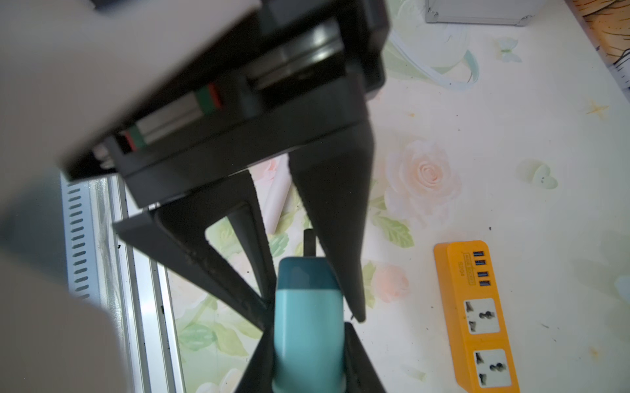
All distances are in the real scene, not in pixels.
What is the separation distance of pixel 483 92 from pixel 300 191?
415mm

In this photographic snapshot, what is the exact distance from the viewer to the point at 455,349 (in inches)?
10.36

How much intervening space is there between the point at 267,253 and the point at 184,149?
0.254ft

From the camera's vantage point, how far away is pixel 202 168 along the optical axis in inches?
2.39

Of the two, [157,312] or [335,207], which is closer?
[335,207]

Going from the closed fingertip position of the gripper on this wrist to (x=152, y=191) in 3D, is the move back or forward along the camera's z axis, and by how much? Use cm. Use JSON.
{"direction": "back", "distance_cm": 2.9}

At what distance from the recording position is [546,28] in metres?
0.35

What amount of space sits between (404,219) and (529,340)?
20.0cm

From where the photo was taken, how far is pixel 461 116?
0.33 meters

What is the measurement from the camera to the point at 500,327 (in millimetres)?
247

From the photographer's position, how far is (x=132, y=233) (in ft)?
0.24

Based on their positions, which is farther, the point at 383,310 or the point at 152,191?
the point at 383,310

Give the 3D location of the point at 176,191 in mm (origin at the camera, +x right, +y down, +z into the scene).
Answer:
(-39, -4, 65)

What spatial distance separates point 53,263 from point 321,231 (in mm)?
436

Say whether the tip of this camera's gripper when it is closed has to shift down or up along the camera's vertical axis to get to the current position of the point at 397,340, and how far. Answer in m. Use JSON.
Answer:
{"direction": "down", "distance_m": 0.107}

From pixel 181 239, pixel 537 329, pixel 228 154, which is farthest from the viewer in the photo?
pixel 537 329

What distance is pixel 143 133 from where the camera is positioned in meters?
0.06

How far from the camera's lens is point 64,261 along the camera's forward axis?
306mm

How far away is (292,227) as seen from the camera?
0.30m

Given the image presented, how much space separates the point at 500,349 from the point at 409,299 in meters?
0.10

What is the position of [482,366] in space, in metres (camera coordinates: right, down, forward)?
(0.190, 0.164, 0.241)

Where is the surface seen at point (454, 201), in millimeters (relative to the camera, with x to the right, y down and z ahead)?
(202, -5, 306)

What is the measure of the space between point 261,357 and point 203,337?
261 mm

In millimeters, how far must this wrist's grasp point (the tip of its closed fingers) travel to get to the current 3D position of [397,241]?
234

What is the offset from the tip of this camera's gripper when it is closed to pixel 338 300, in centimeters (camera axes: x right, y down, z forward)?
(1.1, -1.5, -0.7)

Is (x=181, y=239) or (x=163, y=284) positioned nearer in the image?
(x=181, y=239)

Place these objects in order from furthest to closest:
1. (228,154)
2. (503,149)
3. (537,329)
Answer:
1. (503,149)
2. (537,329)
3. (228,154)
